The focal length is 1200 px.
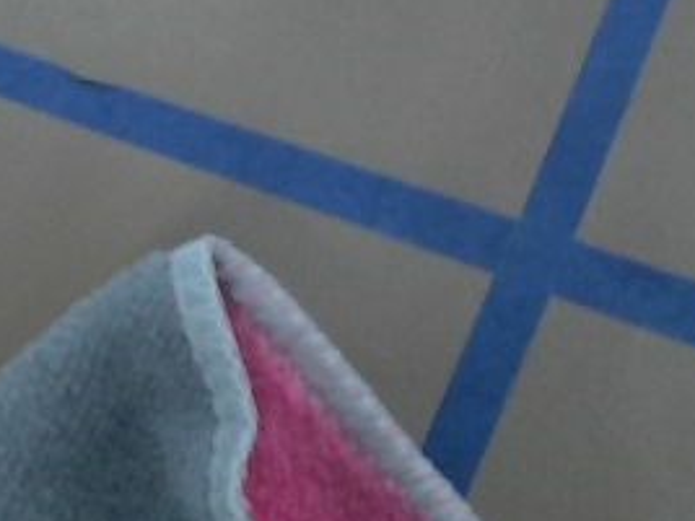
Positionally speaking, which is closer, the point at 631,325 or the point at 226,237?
the point at 631,325

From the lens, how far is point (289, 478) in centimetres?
19.2

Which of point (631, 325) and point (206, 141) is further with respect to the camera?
point (206, 141)

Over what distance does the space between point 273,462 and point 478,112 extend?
0.072 metres

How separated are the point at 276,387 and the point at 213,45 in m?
0.074

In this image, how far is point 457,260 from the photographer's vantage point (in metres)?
0.206

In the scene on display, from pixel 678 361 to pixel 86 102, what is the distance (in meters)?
0.123

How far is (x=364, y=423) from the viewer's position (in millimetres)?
191

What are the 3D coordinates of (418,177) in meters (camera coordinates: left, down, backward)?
(-0.013, -0.015, -0.213)

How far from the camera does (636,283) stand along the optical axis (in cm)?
19.6

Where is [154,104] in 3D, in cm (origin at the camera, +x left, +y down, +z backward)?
(3.7, -3.0, -23.3)

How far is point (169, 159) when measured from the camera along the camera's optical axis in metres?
0.228

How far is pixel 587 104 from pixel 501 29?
0.073ft

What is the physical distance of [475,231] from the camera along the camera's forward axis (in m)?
0.207

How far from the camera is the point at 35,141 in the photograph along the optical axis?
0.238m

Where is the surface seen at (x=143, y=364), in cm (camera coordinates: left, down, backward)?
(3.3, 1.7, -19.8)

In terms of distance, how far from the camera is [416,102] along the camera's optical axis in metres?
0.218

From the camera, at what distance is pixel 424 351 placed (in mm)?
203

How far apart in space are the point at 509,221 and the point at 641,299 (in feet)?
0.087
